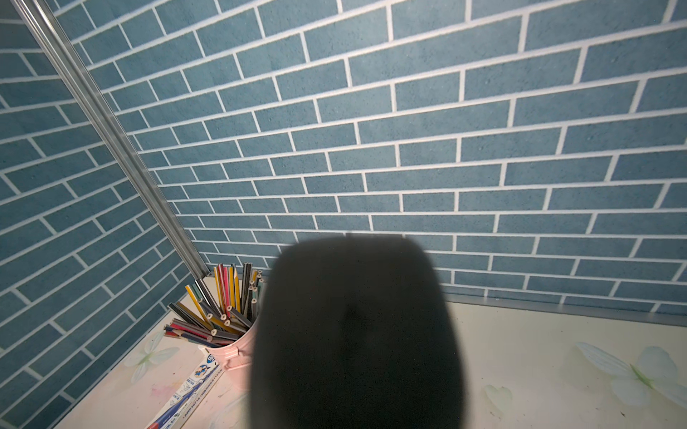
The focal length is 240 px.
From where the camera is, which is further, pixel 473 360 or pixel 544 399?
pixel 473 360

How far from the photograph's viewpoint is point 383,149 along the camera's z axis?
1.325 ft

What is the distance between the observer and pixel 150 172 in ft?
2.013

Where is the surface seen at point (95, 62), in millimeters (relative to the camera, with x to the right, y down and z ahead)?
(-511, -304, 490)

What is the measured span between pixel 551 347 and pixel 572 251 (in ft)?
0.488

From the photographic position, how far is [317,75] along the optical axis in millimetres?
376

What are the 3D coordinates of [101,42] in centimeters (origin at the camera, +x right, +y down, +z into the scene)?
(-47.0, -32.1, 46.0)

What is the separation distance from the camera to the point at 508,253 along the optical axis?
432 mm

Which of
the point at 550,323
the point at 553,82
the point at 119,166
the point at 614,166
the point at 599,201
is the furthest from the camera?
the point at 119,166

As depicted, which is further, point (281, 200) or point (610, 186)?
point (281, 200)

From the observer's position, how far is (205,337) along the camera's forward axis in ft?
1.172

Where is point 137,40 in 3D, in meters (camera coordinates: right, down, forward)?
(-0.380, -0.308, 0.437)

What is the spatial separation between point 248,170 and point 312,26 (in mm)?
282

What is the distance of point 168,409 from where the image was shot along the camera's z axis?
401 millimetres

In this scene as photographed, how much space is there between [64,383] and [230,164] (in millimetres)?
530

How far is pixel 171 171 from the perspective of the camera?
1.922ft

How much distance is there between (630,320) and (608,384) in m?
0.147

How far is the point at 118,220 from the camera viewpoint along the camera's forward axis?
57.7 centimetres

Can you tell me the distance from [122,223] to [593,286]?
0.992 metres

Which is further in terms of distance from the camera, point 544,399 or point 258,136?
point 258,136

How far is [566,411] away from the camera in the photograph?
31.7 centimetres

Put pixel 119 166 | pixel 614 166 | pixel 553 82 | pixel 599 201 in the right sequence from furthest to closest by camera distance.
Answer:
pixel 119 166, pixel 599 201, pixel 614 166, pixel 553 82

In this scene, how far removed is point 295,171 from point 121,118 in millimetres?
438
